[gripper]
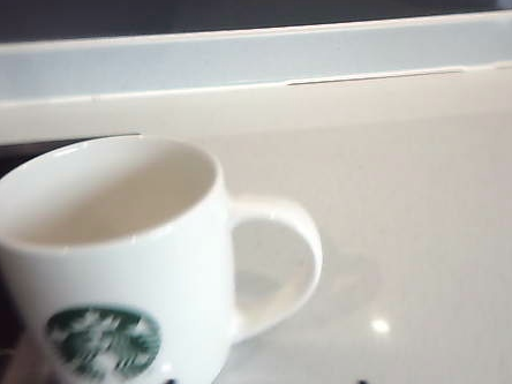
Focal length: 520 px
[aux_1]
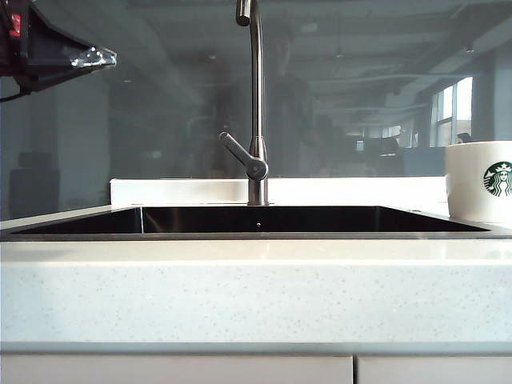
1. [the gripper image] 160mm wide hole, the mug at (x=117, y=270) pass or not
Yes
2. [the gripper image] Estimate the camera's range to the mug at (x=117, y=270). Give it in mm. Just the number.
167
